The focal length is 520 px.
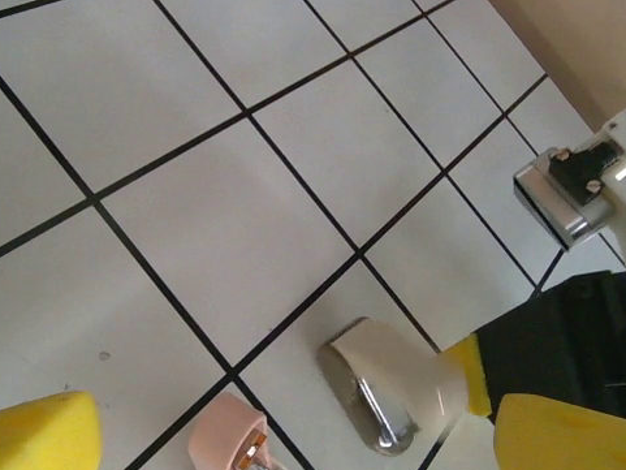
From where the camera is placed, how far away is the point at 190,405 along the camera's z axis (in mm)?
216

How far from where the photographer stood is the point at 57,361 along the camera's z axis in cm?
19.8

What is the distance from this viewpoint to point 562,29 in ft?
1.604

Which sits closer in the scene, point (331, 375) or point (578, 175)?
point (578, 175)

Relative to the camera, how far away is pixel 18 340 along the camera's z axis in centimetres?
19.3

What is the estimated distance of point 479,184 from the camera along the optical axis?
0.361 meters

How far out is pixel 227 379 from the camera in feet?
0.747

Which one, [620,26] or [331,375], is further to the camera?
[620,26]

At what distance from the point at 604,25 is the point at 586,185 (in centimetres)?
33.0

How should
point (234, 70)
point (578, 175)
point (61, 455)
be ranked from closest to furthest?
point (61, 455) < point (578, 175) < point (234, 70)

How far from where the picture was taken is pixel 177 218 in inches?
9.58

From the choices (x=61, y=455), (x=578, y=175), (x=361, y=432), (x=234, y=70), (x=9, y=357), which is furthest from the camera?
(x=234, y=70)

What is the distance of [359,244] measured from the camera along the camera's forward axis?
0.291 m

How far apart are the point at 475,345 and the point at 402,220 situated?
11.1 centimetres

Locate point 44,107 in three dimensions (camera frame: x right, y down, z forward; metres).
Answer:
(-0.124, -0.059, 0.230)

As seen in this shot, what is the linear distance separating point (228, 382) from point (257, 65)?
181 mm

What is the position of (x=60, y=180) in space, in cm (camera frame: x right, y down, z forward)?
(-11.2, -2.4, 22.2)

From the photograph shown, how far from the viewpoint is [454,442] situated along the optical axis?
0.275 meters

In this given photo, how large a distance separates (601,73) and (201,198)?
424 mm

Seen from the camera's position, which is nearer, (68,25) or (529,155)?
(68,25)

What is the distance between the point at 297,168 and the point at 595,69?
0.360 meters

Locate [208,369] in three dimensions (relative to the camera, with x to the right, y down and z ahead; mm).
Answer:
(-46, 59, 225)

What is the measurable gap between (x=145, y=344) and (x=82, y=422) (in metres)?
0.135
